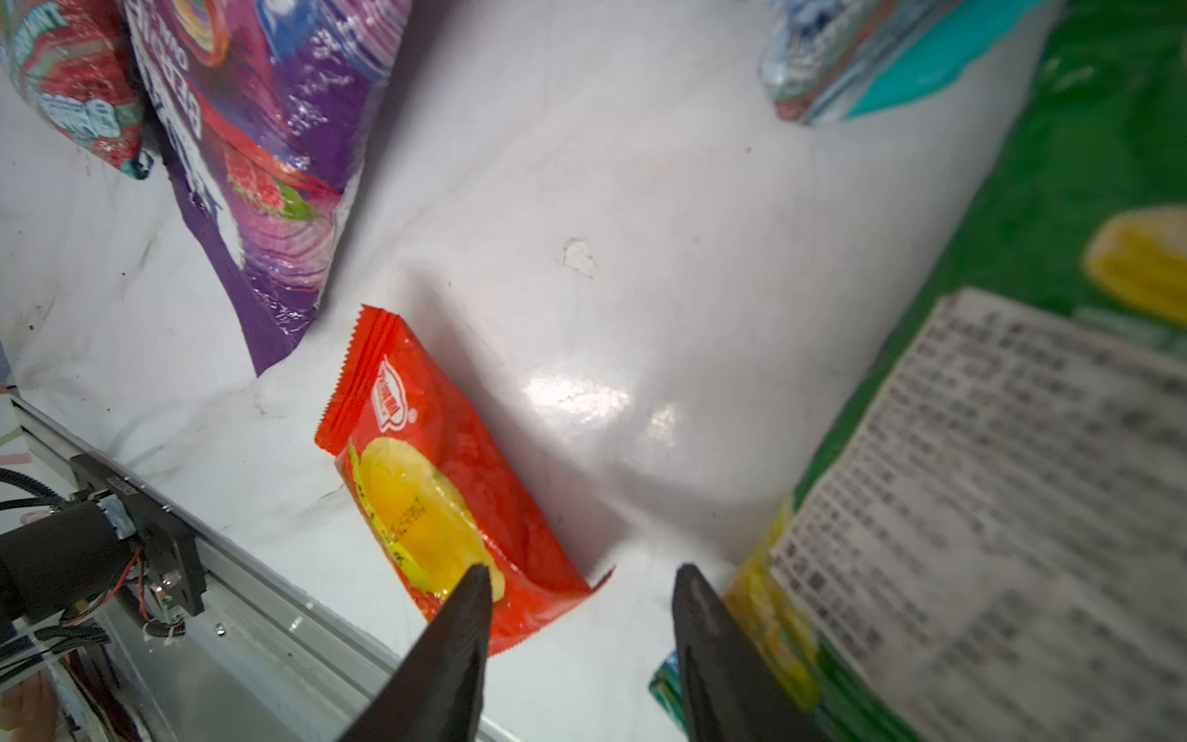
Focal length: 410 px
If the left and right halves of the photo were swapped, would the green packet at (1008, 426) end up in the right half?
no
Split the photo with one vertical cut so the green packet at (1008, 426) and the red snack packet at (447, 506) land in different parts: is the green packet at (1008, 426) in the right or left part?
right
